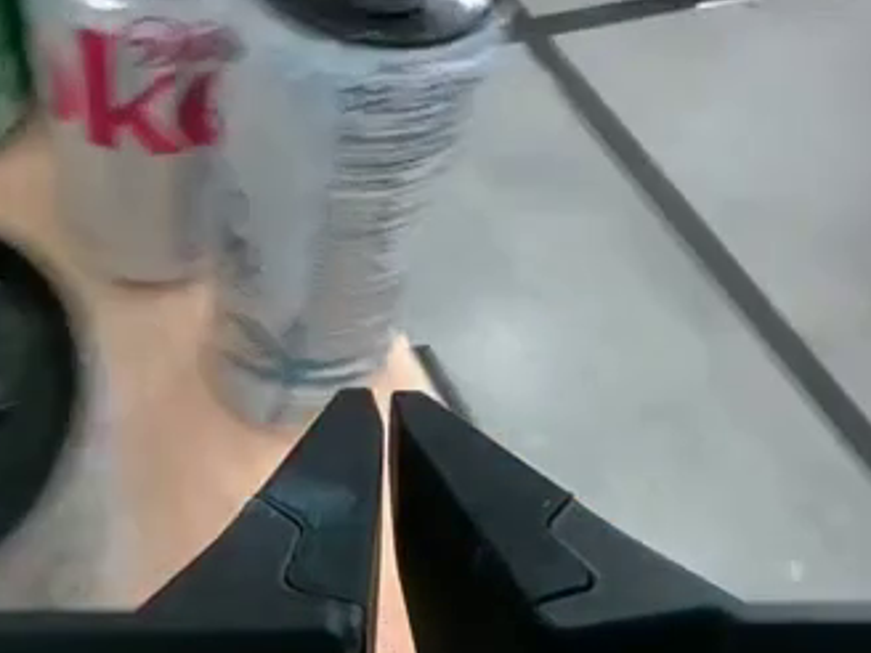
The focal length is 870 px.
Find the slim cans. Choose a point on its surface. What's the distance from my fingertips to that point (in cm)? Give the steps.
Where the fingertips would meet: at (402, 436), depth ≈ 10.9 cm
Slim cans: at (365, 136), depth ≈ 16.5 cm
Ahead = object depth - fingertip depth = 16.5 - 10.9 = 5.6 cm
Right of the fingertips ≈ -0.2 cm
Down from the fingertips ≈ -4.8 cm
Straight-line distance = sqrt(ahead^2 + right^2 + down^2) = sqrt(5.6^2 + (-0.2)^2 + (-4.8)^2) = 7.4 cm
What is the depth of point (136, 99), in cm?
22.5
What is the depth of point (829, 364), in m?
1.545
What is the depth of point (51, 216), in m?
0.308
